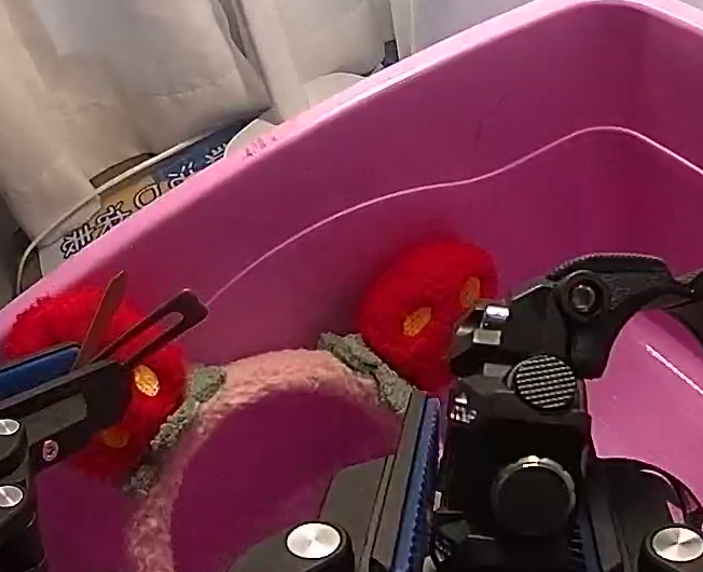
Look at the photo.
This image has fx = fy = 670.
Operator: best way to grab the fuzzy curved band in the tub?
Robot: Pinch the bare top of the arch gently and lift slowly so the attached decorations don't get pulled.
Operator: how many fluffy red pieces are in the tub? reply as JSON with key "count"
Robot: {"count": 2}
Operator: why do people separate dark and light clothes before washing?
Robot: So dye from the dark clothes doesn't bleed onto the light ones.
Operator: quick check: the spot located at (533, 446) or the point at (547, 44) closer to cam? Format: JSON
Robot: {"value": "spot located at (533, 446)"}
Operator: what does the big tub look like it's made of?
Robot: Smooth plastic
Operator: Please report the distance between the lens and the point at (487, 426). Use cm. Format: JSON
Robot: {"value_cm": 9.0}
